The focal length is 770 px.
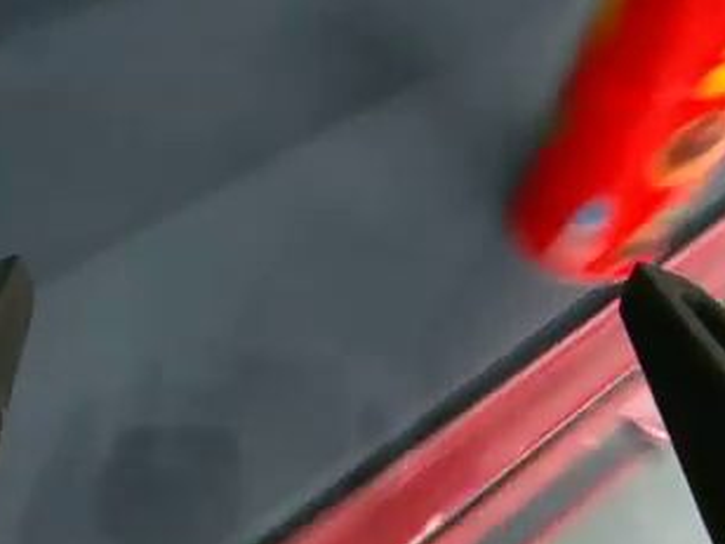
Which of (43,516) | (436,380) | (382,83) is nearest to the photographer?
(43,516)

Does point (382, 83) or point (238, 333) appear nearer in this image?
point (238, 333)

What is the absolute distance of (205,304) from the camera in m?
0.32

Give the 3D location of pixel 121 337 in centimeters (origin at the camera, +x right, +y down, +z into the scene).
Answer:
(-9.8, 2.7, 30.3)

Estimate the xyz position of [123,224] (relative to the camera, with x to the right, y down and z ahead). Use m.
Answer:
(-0.107, -0.021, 0.337)

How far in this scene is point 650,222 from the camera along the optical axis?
1.018 feet

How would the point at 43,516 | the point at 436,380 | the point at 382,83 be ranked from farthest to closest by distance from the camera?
the point at 382,83 → the point at 436,380 → the point at 43,516

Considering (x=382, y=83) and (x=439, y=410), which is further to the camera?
(x=382, y=83)

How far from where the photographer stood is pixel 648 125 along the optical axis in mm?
273

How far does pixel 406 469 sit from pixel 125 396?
0.11 metres

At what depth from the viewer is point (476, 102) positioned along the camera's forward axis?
39.9 cm

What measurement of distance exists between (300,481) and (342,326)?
6.9 centimetres

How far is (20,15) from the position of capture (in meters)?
0.40

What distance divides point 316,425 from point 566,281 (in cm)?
12.6

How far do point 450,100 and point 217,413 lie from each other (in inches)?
8.00

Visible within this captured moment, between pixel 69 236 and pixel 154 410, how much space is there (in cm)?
9.6

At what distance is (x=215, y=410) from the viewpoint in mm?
288

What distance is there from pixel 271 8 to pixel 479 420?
0.26m

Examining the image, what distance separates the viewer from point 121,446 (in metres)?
0.28

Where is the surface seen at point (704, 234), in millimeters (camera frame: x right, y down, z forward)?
(150, -16, 361)

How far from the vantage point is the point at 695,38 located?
0.25 meters

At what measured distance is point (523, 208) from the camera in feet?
1.12

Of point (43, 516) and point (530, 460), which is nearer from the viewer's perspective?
point (43, 516)
